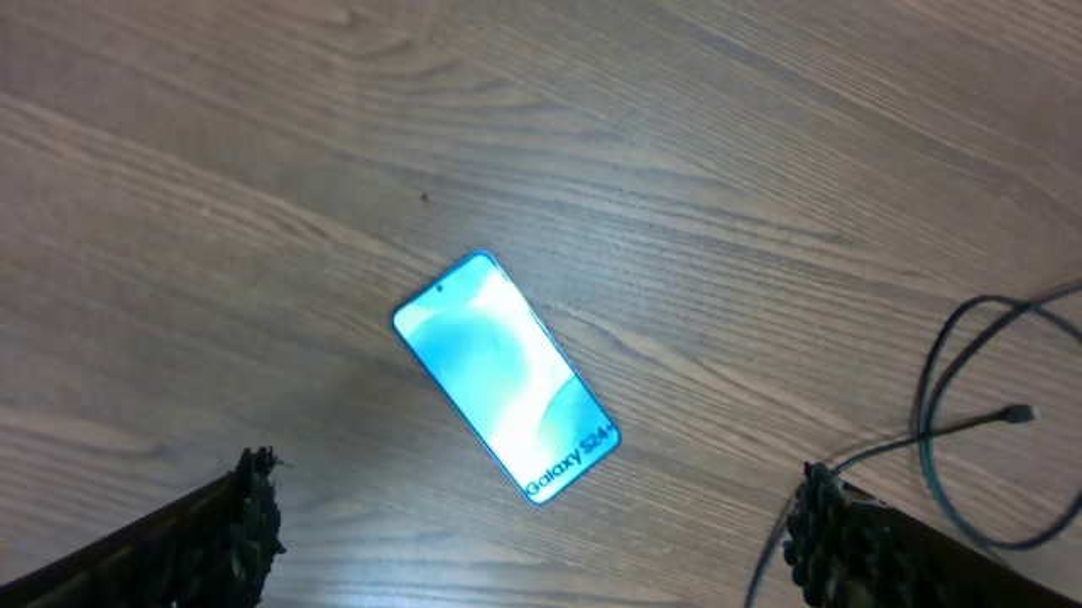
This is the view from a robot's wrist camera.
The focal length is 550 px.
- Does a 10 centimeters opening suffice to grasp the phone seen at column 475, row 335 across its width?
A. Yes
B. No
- A. Yes
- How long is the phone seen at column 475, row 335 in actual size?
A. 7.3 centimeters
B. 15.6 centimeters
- B. 15.6 centimeters
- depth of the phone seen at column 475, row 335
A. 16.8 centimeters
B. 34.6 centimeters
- B. 34.6 centimeters
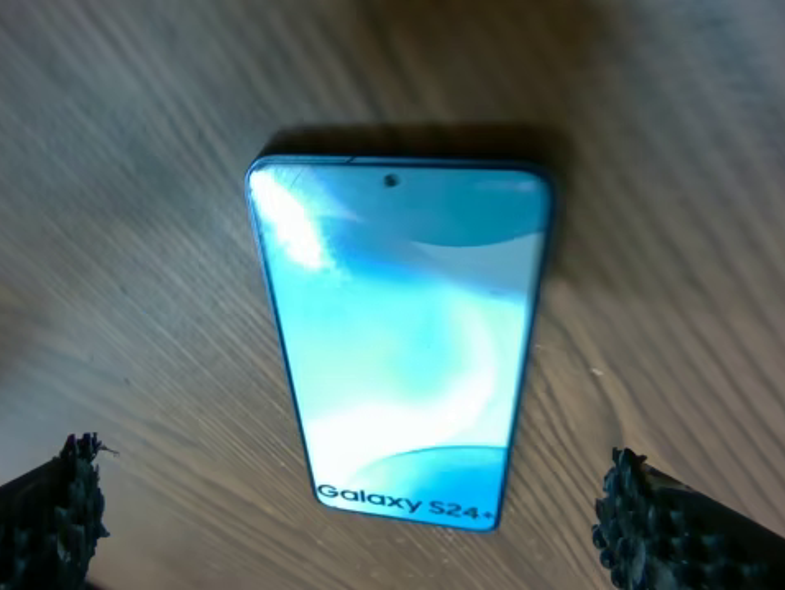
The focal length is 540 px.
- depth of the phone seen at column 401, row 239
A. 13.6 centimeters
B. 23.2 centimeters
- A. 13.6 centimeters
